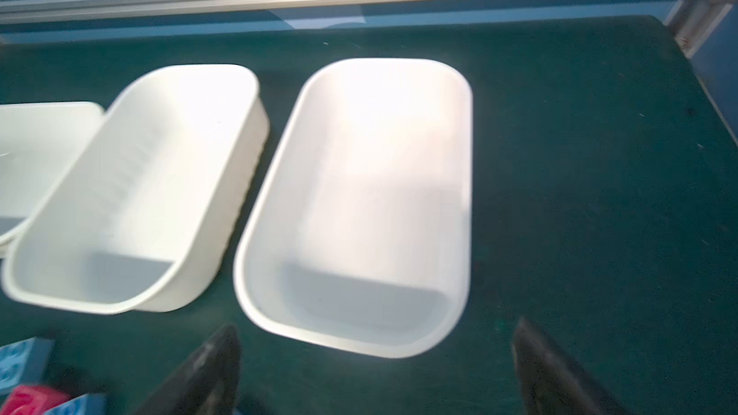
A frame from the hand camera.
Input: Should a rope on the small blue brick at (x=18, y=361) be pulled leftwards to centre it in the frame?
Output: no
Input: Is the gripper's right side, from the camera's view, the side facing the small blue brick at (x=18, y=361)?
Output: no
